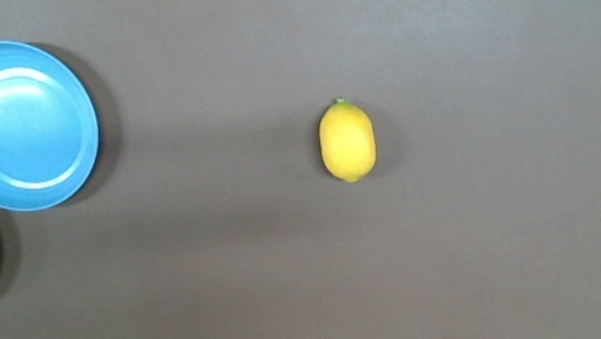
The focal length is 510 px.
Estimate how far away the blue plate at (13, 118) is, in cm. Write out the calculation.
True size ≈ 19.5 cm
Edges: (14, 42), (14, 209)
Size in pixels = 209 - 42 = 167 px
Depth = focal length × true size / size in pixels = 510 × 19.5 / 167 = 59.6 cm
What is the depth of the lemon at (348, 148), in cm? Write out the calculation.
True size ≈ 9.1 cm
Edges: (342, 99), (352, 181)
Size in pixels = √((352 - 342)² + (181 - 99)²) = 83 px
Depth = focal length × true size / size in pixels = 510 × 9.1 / 83 = 55.9 cm
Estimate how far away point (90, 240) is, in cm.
63.8
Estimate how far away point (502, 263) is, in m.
0.623
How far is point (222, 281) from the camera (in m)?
0.642
